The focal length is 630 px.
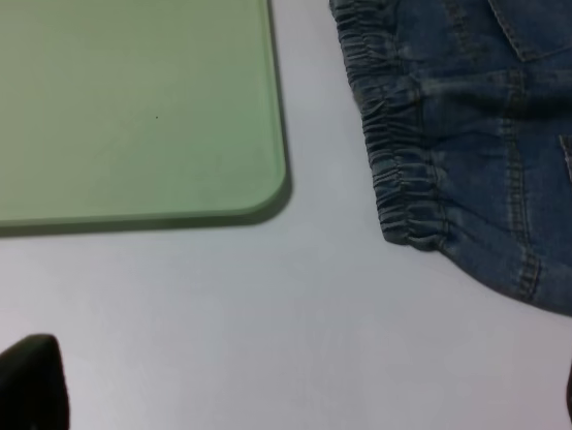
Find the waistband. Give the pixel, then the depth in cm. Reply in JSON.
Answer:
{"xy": [395, 144], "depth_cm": 39.5}

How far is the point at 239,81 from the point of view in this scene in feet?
1.368

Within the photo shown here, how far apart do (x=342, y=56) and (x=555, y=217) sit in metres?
0.181

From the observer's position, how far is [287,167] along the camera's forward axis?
15.40 inches

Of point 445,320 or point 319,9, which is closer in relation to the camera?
point 445,320

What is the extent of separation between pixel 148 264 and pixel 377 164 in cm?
15.1

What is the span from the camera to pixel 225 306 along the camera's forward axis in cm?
33.2

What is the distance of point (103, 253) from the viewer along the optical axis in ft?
1.146

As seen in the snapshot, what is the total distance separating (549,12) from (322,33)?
15.4 centimetres

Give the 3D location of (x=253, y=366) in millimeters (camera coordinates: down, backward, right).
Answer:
(75, -312, -16)

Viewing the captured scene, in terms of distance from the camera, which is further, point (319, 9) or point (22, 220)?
point (319, 9)

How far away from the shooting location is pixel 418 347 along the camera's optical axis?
0.319 m

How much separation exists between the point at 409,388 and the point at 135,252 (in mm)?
162

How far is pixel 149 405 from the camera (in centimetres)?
30.0

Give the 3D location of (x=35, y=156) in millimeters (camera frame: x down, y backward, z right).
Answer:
(-35, -381, -151)

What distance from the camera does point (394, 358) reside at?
1.036ft

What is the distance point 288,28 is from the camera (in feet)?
1.527
